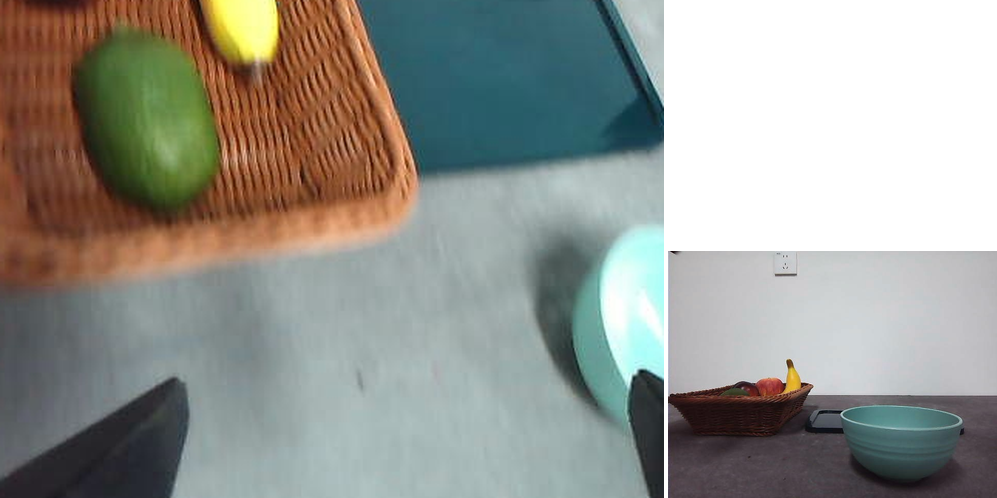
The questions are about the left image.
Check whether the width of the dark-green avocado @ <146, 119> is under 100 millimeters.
yes
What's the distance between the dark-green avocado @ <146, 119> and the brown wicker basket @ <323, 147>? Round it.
10 centimeters
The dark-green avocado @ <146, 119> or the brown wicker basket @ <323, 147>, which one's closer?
the dark-green avocado
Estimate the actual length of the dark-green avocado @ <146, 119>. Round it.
8 centimeters
